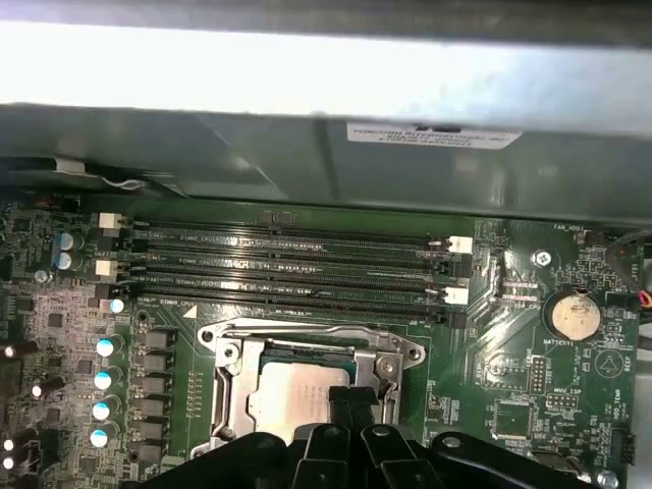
how far apart the coin battery near [575, 315] and the cpu near [295, 394] Approximately 13 cm
distance camera the cpu near [295, 394] Approximately 18 cm
The spot at pixel [198, 362] from the spot at pixel [185, 322], distance? Approximately 2 cm
Which is farther out, the spot at pixel [580, 60] or the spot at pixel [551, 312]? The spot at pixel [551, 312]
